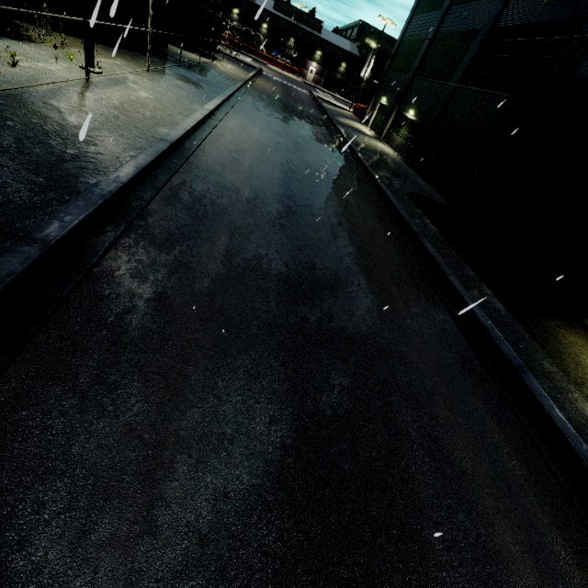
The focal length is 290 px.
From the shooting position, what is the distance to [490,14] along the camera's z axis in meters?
16.9

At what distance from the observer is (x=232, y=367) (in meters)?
3.49

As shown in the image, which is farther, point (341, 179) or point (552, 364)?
point (341, 179)

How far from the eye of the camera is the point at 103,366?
2.95m

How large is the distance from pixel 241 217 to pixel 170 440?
4761 mm

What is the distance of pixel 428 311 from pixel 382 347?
2098 mm

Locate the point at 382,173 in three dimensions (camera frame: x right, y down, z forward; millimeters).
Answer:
(5094, -6941, 16891)

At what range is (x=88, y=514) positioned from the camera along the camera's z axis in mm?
2127

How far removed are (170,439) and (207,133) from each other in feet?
32.2

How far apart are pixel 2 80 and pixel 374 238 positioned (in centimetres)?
983

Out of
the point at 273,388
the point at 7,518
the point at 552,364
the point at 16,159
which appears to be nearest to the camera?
the point at 7,518

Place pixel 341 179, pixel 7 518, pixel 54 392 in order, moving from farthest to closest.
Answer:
pixel 341 179 → pixel 54 392 → pixel 7 518

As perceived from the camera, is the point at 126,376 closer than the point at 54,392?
No

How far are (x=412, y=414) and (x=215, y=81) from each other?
22.9 m

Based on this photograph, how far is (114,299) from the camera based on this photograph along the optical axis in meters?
3.59

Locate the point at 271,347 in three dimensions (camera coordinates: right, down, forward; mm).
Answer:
(-301, 719, 3932)

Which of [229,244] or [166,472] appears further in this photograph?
[229,244]

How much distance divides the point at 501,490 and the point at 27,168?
8.79 m

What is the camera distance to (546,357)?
6.80 m

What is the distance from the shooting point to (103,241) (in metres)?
4.18

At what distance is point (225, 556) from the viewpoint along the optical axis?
7.31 feet

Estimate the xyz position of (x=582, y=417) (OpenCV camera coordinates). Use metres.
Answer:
(5.55, 2.37, 5.65)

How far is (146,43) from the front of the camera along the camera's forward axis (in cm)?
1641
